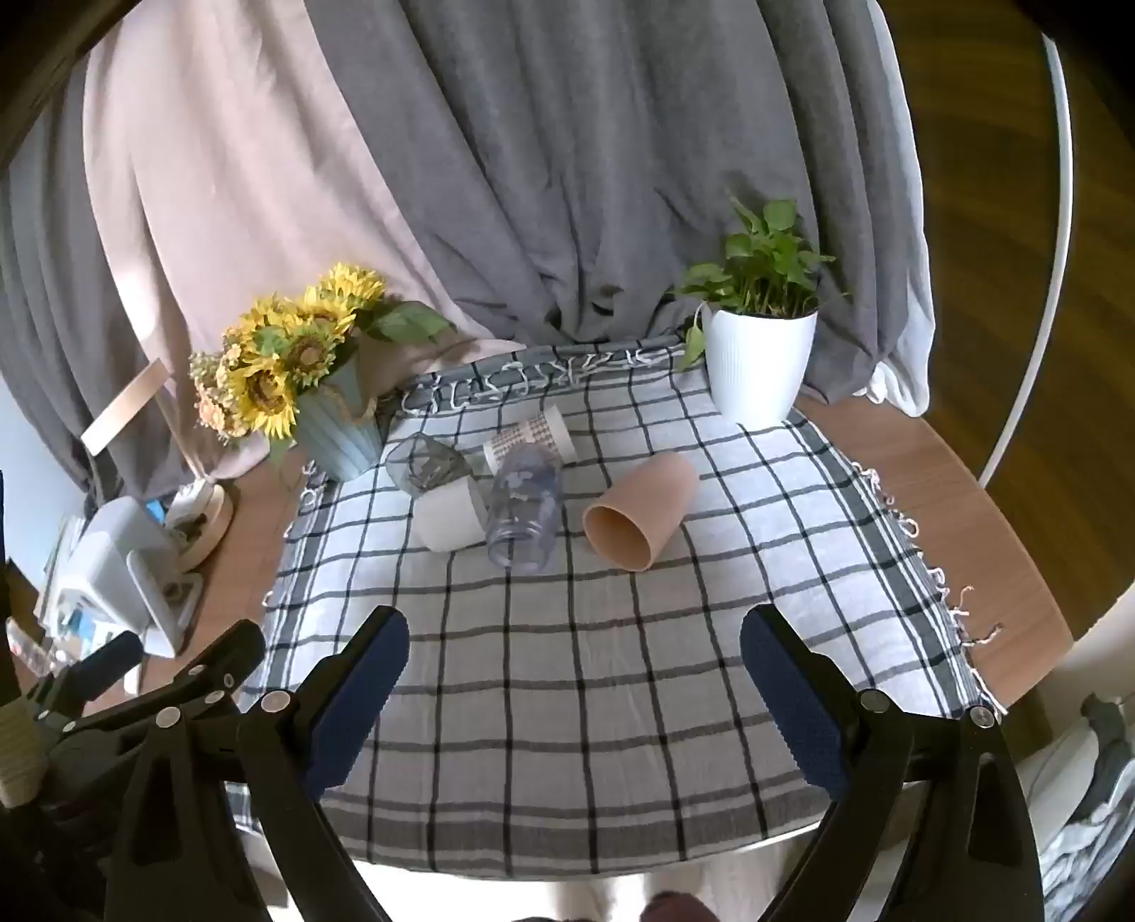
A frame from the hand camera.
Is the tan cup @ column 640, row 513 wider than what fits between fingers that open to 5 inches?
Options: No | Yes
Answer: No
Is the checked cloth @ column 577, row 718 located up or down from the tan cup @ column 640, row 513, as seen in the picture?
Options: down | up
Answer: down
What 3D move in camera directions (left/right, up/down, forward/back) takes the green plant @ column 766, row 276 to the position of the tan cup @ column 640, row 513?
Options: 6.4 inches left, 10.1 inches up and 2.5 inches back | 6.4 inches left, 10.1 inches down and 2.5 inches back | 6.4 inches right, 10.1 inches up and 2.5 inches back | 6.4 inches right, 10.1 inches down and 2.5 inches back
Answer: 6.4 inches left, 10.1 inches down and 2.5 inches back
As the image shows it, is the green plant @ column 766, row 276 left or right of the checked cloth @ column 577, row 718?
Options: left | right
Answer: right
